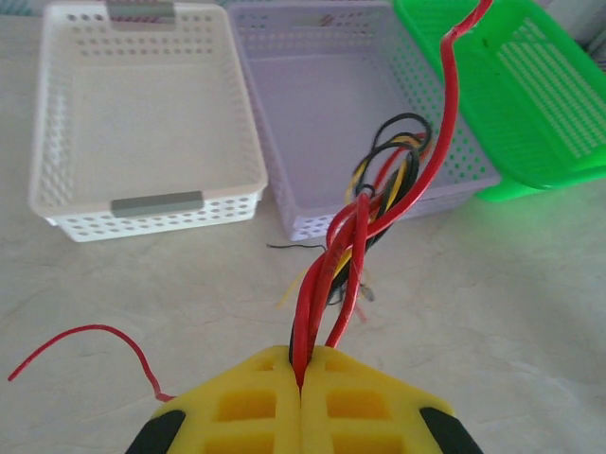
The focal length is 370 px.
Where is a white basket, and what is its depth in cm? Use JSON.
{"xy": [146, 141], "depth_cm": 45.6}
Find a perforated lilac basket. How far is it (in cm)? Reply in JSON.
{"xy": [333, 68], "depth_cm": 57.9}
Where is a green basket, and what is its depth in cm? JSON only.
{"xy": [533, 92], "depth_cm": 60.3}
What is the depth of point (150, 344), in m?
0.353
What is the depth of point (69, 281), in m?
0.367
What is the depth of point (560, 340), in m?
0.428
